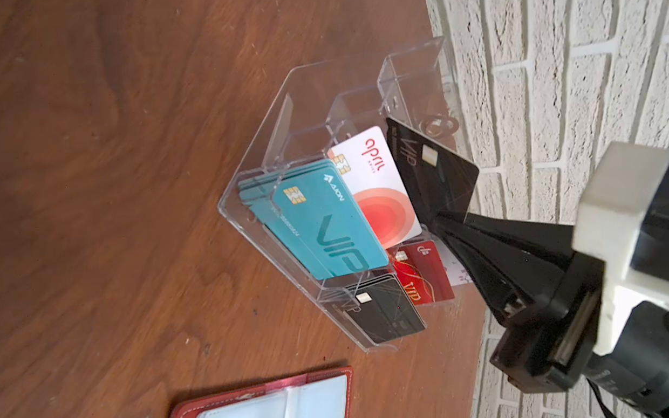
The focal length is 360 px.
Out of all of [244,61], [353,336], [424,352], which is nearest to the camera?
[244,61]

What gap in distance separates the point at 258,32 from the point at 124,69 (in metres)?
0.084

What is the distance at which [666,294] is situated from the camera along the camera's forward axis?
11.2 centimetres

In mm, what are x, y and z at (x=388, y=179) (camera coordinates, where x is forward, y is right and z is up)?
(209, 32, 15)

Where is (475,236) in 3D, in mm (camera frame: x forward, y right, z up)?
(200, 81, -15)

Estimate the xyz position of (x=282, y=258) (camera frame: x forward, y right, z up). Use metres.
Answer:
(0.230, -0.031, -0.030)

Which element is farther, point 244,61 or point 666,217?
point 244,61

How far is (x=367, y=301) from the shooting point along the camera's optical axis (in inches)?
10.13

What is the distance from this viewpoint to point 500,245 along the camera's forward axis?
0.190m

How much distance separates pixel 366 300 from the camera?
25.6 cm

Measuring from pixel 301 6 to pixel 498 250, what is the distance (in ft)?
0.621

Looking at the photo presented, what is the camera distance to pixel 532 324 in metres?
0.185

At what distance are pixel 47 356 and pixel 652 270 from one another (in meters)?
0.210

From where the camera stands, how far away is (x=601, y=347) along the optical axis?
150mm

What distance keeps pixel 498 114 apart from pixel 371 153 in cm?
42.1

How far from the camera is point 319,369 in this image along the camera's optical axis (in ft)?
0.853

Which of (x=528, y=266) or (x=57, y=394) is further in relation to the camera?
(x=528, y=266)

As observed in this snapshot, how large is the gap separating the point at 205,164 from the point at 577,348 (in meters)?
0.197

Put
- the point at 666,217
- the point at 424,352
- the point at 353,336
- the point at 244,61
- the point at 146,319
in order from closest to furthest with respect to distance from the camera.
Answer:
the point at 666,217, the point at 146,319, the point at 244,61, the point at 353,336, the point at 424,352

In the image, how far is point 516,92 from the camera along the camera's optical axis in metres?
0.504

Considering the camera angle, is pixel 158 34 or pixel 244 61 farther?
pixel 244 61

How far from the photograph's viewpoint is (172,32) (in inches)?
7.08

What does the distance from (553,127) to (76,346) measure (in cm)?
58.7
